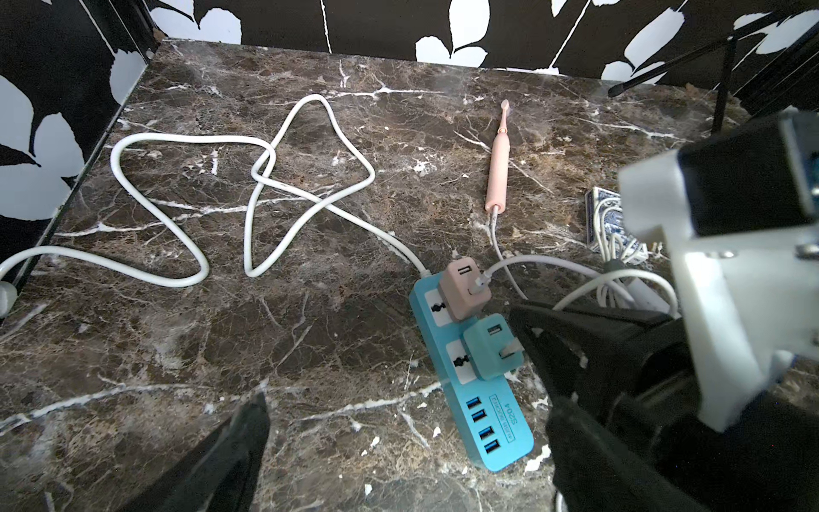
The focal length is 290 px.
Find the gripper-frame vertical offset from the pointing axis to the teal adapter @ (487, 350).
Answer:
down: 77 millimeters
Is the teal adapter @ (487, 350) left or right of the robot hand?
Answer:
right
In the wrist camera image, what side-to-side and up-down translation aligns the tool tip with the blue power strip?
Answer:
right: 66 millimeters and down: 139 millimeters
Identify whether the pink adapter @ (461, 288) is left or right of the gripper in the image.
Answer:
right
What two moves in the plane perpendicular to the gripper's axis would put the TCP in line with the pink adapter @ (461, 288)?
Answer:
right: 50 millimeters and down: 48 millimeters
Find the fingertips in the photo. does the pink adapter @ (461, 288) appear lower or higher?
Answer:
higher
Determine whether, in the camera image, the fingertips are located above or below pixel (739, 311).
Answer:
below
